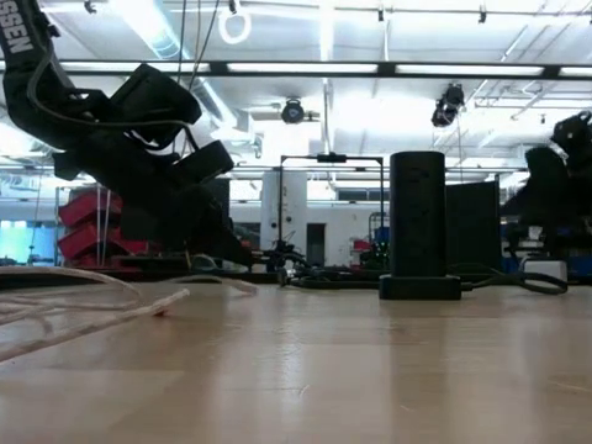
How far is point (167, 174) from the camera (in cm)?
42.3
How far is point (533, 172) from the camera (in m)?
0.44
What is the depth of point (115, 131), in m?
0.41
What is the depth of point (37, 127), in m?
0.39
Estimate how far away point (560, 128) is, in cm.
47.8
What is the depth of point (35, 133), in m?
0.39
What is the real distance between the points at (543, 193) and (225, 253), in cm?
34.5
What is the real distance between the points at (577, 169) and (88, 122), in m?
0.55
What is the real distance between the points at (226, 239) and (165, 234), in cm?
8.5
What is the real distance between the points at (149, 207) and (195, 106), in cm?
12.4
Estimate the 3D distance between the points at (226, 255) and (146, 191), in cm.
10.4
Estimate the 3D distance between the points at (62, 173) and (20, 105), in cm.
7.0
